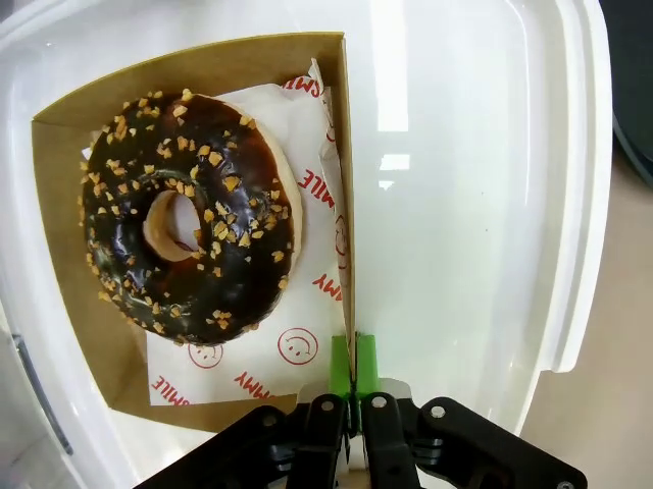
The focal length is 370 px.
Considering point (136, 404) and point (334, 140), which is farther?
point (136, 404)

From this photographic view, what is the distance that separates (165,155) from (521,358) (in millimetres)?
163

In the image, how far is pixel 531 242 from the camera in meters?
0.135

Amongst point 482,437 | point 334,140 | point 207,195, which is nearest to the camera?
point 482,437

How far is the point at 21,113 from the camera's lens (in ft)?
0.469

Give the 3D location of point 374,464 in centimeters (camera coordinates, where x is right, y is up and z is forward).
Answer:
(1.2, -5.2, 7.8)

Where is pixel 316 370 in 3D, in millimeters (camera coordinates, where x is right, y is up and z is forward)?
(-4, -53, 156)

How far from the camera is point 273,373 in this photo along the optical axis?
157mm

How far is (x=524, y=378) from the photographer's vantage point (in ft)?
0.466

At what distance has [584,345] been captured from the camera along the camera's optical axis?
0.151 meters

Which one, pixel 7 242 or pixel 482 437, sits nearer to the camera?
pixel 482 437

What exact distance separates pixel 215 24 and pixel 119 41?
0.160ft

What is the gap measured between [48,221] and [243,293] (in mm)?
96

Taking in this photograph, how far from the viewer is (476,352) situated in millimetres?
153

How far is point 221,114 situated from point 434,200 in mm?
83

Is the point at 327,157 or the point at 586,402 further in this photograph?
the point at 586,402

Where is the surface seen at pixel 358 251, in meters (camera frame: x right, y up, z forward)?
(0.013, 0.000, 0.143)

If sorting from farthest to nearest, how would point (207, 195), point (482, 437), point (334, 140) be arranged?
point (334, 140), point (207, 195), point (482, 437)

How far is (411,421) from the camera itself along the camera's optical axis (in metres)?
0.098

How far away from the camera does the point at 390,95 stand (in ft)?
0.415

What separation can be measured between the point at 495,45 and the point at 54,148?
18.5 centimetres

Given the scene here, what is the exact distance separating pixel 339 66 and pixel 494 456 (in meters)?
0.125

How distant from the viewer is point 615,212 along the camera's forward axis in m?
0.132
